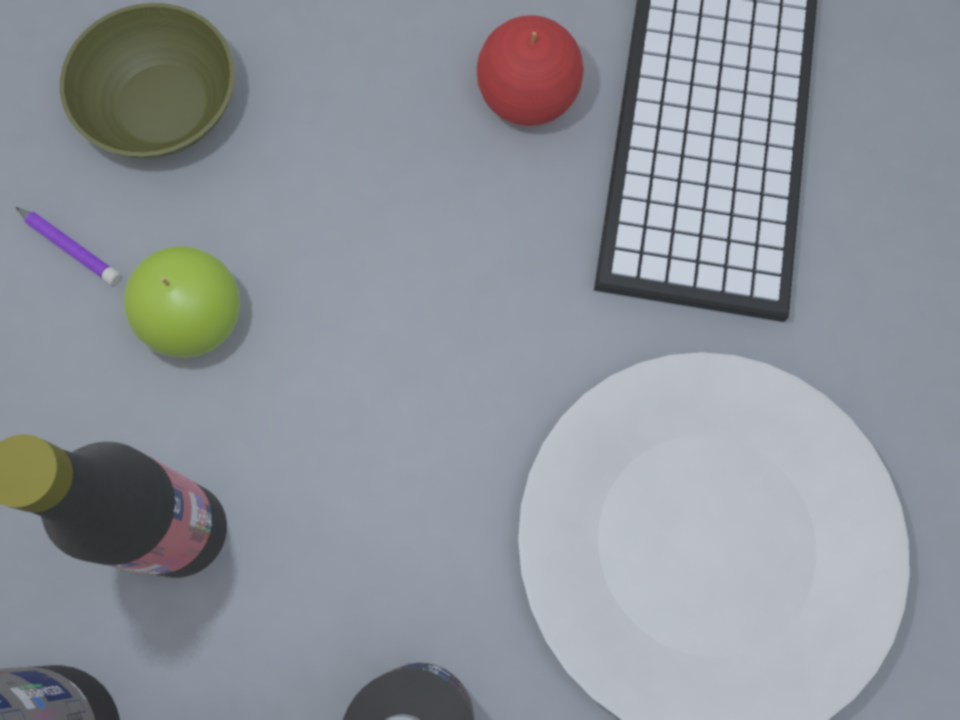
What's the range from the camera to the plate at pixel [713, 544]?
0.62 m

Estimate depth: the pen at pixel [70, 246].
0.66 m

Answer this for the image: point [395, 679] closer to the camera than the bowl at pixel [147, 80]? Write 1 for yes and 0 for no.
1

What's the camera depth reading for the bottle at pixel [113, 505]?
0.46 m

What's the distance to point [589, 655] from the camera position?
0.59 m

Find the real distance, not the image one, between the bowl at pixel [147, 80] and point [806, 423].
0.51 m

